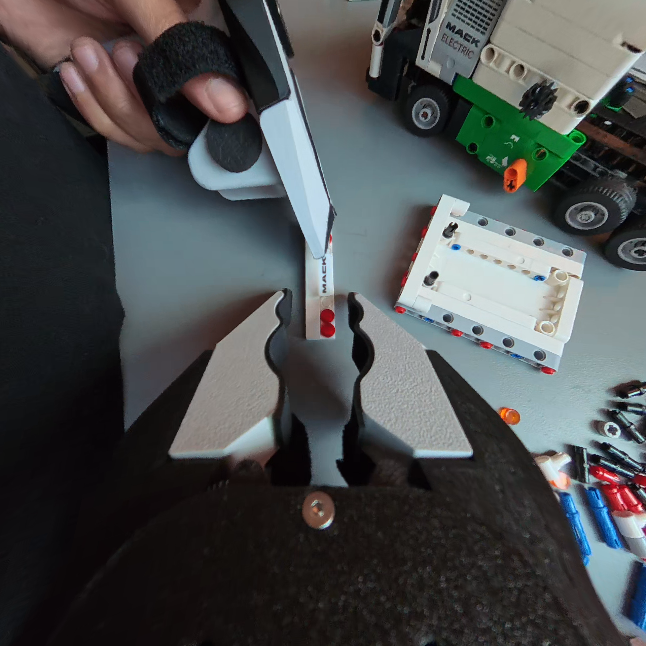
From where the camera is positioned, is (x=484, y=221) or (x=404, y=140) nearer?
(x=484, y=221)

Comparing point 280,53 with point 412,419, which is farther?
point 280,53

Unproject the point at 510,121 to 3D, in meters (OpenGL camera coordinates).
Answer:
(0.097, 0.104, -0.140)

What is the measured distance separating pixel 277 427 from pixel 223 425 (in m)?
0.014

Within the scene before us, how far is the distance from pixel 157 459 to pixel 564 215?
22.1 cm

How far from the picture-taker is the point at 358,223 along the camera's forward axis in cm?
17.0

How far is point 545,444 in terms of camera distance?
0.136 meters

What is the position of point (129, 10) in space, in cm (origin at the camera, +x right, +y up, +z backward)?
(-7.5, 12.0, -10.4)

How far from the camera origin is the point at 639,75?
171mm

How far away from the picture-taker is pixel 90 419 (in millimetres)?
131

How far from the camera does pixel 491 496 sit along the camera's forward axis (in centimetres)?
5.5

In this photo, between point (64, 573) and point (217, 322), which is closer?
point (64, 573)

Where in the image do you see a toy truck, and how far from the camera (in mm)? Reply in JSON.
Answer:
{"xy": [507, 70], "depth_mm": 127}

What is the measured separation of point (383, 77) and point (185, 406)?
21.5 centimetres

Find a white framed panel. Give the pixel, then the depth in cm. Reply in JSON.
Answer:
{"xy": [489, 283], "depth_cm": 15.6}

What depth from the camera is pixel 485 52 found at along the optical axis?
0.422 ft

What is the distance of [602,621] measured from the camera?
0.041m

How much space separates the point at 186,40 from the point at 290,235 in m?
0.090

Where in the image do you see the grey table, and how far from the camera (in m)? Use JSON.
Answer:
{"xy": [209, 244], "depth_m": 0.168}

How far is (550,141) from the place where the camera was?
134 millimetres

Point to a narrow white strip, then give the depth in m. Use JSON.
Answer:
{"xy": [319, 297], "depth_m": 0.154}

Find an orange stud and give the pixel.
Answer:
(509, 416)
